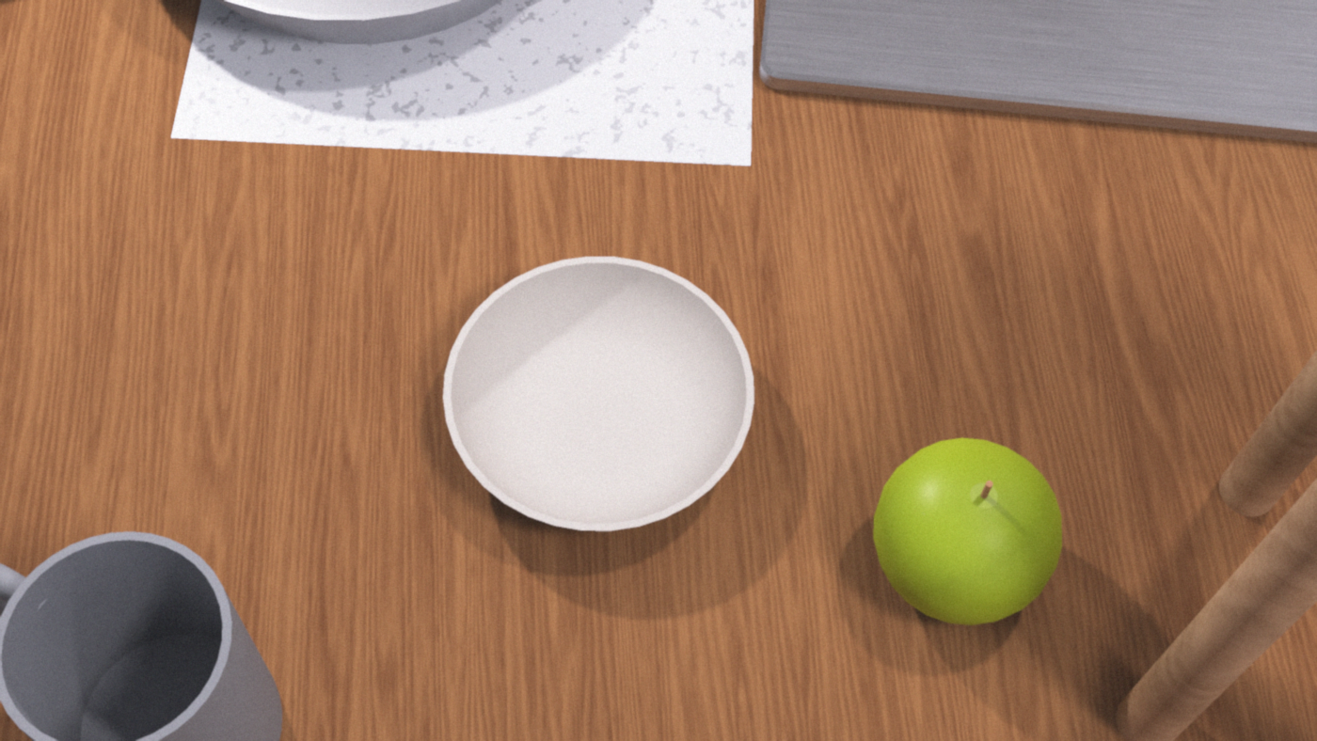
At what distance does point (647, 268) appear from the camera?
2.265 feet

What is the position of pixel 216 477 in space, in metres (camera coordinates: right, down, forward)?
(-0.176, 0.043, 0.671)

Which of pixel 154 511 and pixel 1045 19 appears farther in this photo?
pixel 1045 19

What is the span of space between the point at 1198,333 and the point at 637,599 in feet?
0.877

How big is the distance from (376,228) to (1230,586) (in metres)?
0.388

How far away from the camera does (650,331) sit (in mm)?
698

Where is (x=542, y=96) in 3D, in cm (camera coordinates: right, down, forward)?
(-5.3, -12.5, 76.6)

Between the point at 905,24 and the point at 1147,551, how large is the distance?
0.879 feet

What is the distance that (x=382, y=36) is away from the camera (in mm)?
763

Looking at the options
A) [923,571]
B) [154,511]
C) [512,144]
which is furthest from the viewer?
[512,144]

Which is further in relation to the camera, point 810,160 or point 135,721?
point 810,160

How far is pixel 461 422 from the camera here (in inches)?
26.01

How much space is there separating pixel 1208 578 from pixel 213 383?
40.7 centimetres

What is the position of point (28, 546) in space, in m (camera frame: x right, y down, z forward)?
(-0.245, 0.069, 0.655)

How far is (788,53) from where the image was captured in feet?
2.514

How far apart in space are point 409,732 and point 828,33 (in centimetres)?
36.7

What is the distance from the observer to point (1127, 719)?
620 millimetres

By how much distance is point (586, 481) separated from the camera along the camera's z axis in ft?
2.197

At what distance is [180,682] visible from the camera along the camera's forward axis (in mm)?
626

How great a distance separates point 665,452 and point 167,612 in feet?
0.657

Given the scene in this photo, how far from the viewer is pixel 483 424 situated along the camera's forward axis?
67.1 centimetres

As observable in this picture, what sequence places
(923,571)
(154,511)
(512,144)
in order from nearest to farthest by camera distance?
1. (923,571)
2. (154,511)
3. (512,144)
